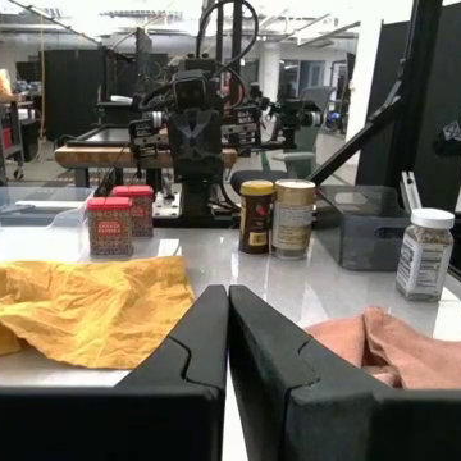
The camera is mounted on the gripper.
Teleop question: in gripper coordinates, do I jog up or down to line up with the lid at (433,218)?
Down

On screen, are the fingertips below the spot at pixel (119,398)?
No

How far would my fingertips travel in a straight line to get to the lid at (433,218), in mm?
448 millimeters

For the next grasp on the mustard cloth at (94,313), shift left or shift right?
Left

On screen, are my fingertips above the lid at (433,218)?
No

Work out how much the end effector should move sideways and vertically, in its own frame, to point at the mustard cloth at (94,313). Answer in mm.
119 millimeters to the left / 181 millimeters down

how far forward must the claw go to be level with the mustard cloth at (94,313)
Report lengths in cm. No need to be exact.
30 centimeters

